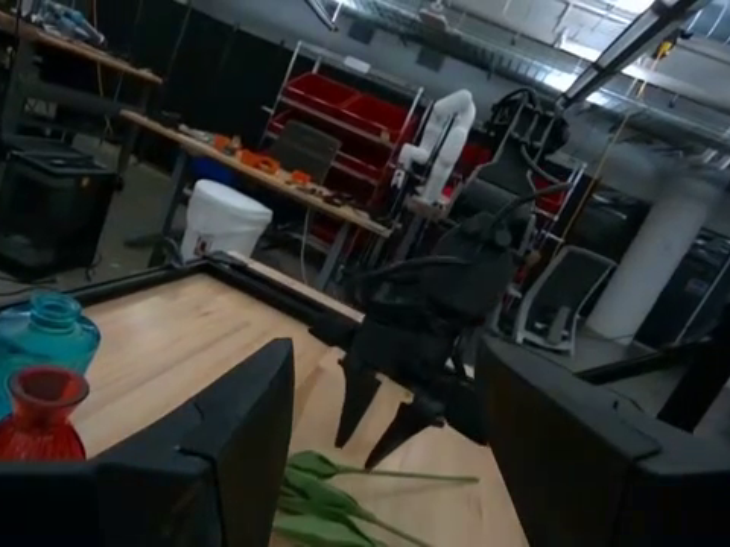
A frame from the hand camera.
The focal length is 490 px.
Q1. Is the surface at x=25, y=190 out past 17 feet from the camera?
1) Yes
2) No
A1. 2) No

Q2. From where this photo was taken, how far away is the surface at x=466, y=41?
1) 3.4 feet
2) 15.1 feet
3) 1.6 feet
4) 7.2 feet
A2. 2) 15.1 feet

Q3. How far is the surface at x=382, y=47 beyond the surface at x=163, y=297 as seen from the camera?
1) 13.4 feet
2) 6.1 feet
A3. 1) 13.4 feet

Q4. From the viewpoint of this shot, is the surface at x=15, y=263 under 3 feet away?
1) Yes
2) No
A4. 2) No

